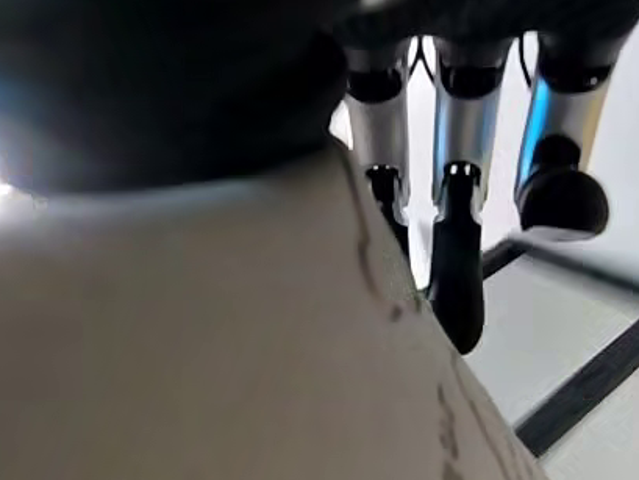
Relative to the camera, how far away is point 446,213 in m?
0.149

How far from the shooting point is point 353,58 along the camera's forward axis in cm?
12.3

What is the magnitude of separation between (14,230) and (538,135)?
116 millimetres

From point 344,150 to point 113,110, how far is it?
3.2 centimetres

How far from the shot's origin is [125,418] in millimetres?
43

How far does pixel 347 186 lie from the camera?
0.211 feet

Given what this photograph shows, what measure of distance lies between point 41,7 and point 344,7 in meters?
0.031

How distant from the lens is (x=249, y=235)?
0.182 ft

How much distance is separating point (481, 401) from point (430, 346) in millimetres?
15

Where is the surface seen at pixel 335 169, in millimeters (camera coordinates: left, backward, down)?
(-2, -65, -9)

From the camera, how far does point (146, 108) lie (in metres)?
0.050

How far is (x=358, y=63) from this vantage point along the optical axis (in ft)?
0.414

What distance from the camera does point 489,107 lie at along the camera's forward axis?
13.3cm

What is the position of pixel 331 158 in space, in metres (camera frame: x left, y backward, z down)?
(-0.002, -0.067, -0.011)

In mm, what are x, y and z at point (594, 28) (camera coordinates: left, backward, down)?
(-46, -84, -35)

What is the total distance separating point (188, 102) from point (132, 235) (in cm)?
1.4

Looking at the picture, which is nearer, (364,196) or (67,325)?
(67,325)

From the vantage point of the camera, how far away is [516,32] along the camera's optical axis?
0.083 metres
